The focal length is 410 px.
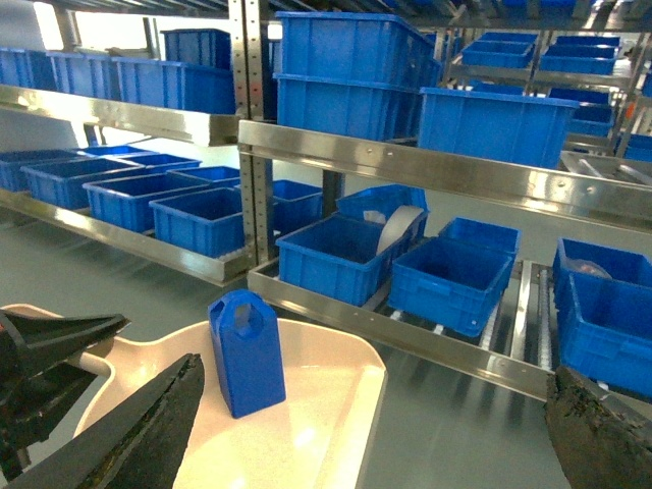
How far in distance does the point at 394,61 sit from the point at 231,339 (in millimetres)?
981

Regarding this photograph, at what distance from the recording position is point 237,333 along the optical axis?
29.5cm

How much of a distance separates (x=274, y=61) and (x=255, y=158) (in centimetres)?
31.9

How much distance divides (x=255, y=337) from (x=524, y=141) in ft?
2.85

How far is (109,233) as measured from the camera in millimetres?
1845

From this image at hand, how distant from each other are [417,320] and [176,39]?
1.67m

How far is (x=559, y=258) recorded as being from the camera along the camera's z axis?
164.2 cm

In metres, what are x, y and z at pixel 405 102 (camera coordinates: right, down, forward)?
(0.217, -0.451, 1.212)

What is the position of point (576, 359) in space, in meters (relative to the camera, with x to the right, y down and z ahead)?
(0.682, 0.299, 1.135)

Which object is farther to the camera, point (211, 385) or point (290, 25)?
point (290, 25)

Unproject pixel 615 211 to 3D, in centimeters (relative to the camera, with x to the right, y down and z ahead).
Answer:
(62.4, -9.2, 89.2)

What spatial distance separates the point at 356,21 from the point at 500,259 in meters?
1.01

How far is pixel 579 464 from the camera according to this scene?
0.08 m

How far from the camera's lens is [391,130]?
3.803ft

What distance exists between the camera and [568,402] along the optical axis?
0.08 m

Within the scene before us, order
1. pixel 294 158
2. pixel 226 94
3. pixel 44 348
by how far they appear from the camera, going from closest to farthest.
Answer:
pixel 44 348 → pixel 294 158 → pixel 226 94

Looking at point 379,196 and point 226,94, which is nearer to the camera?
point 226,94

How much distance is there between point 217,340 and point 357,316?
106.9cm

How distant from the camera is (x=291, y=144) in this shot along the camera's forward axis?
1.19 meters

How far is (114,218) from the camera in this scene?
183.2cm

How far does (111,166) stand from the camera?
8.063 feet

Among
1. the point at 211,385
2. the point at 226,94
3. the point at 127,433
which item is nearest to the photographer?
the point at 127,433

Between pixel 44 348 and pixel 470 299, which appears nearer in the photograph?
pixel 44 348
